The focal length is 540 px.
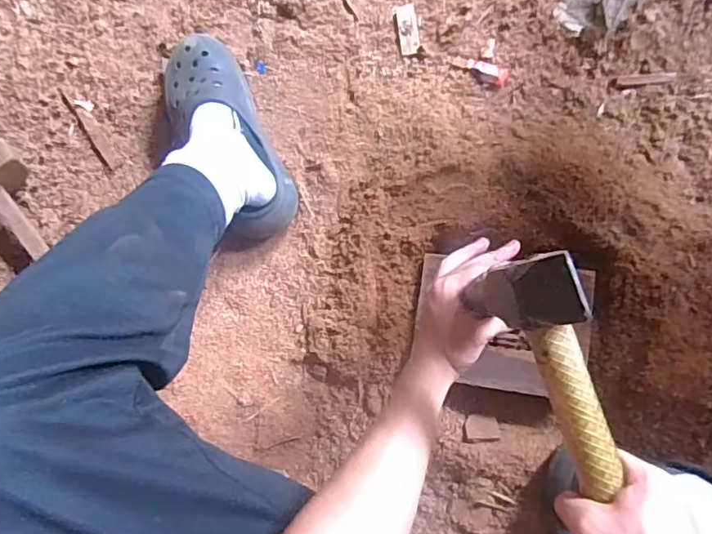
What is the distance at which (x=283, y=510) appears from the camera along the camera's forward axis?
14.89 inches

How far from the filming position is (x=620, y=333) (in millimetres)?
614

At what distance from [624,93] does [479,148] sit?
0.572 feet

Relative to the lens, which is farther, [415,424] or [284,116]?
[284,116]

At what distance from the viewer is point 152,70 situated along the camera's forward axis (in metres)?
0.726

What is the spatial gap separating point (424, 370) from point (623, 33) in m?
0.469

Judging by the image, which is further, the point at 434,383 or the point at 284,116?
the point at 284,116

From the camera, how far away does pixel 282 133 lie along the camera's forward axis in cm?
69.9

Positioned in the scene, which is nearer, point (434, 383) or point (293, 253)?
point (434, 383)

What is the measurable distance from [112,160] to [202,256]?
12.64 inches

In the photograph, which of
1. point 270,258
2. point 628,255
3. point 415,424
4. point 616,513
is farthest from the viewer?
point 270,258

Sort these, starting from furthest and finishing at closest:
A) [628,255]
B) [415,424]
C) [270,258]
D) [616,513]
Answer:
[270,258]
[628,255]
[415,424]
[616,513]

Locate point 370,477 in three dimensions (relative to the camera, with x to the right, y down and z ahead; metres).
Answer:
(0.009, 0.148, 0.373)

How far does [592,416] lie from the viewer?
1.142ft

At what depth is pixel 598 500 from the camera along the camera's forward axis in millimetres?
347

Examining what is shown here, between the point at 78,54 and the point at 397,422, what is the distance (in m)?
0.673

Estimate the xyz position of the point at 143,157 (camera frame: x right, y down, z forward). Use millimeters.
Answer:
(-290, -146, 719)

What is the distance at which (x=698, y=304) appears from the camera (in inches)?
23.42

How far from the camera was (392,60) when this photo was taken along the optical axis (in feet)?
2.258

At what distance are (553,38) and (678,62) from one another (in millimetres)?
138

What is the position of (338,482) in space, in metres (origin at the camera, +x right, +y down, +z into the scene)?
(-0.014, 0.151, 0.369)

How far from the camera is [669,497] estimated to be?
0.334 metres

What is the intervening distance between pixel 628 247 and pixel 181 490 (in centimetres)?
52.4
